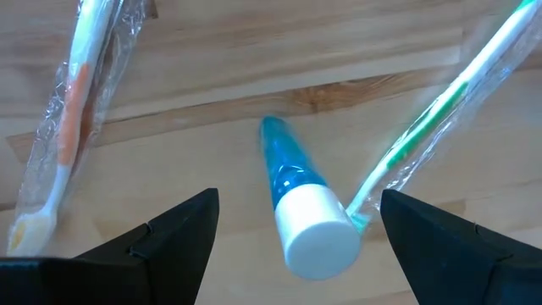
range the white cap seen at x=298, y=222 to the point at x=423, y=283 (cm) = 4.1
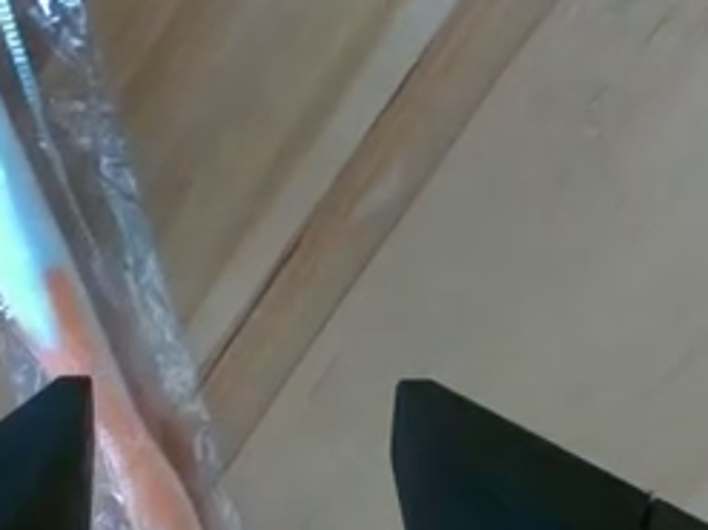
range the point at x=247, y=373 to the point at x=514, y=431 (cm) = 6.0
